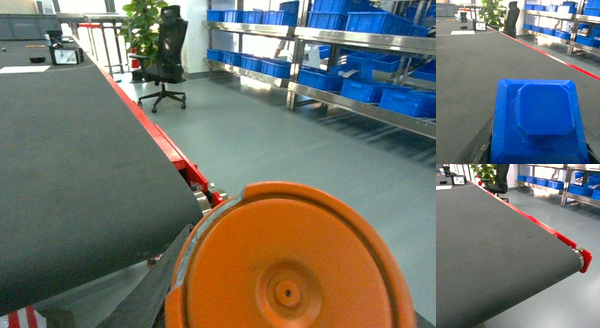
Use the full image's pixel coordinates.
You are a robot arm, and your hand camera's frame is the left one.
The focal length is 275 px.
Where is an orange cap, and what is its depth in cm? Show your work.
Position in the image: (293, 262)
Edge pixels: (180, 255), (391, 255)
Size in the image = 391 − 180 = 211 px
Physical size ≈ 5.3 cm
Distance from the camera = focal length × physical size ÷ size in the image = 275 × 5.3 ÷ 211 = 6.9 cm
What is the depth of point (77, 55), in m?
1.525
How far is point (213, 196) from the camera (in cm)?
51.0
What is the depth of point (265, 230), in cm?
7.1
